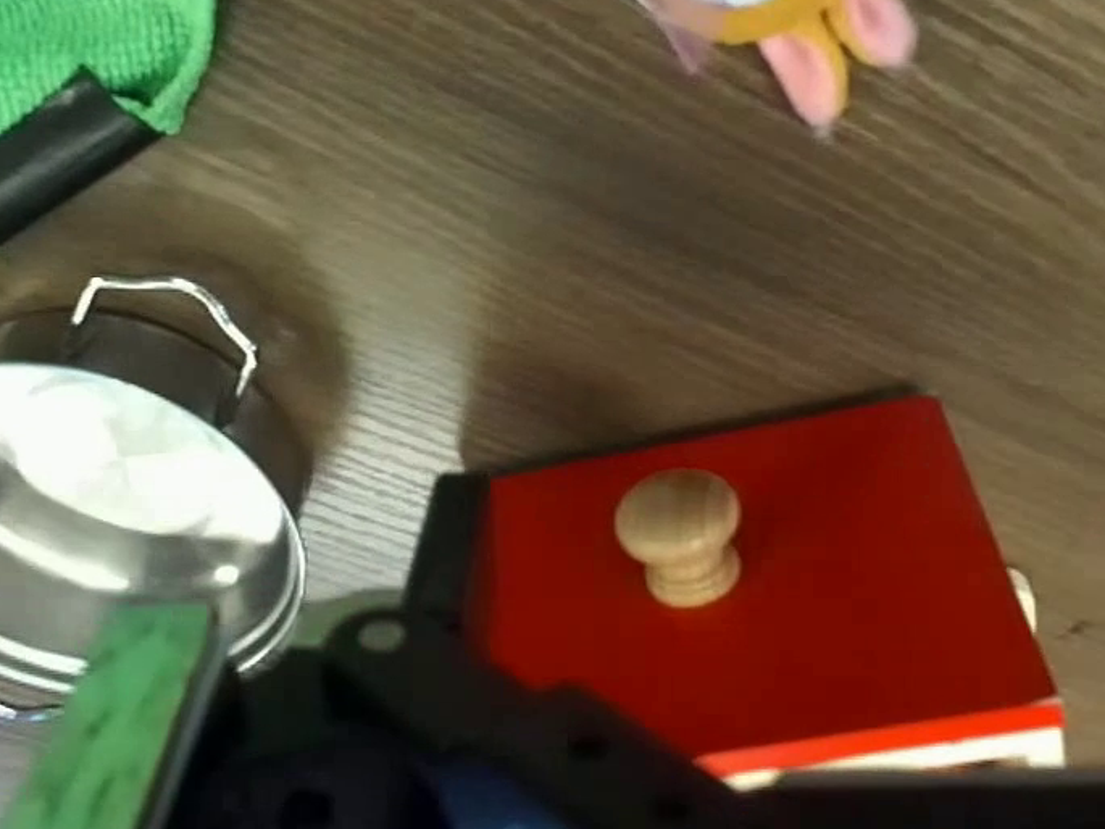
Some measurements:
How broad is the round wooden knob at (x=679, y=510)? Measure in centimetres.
2.1 cm or so.

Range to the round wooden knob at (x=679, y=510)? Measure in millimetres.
About 223 mm from the camera.

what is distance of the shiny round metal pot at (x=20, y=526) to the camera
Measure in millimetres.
About 295 mm.

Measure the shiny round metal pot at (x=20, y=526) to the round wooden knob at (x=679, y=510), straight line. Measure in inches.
It's about 6.9 in.

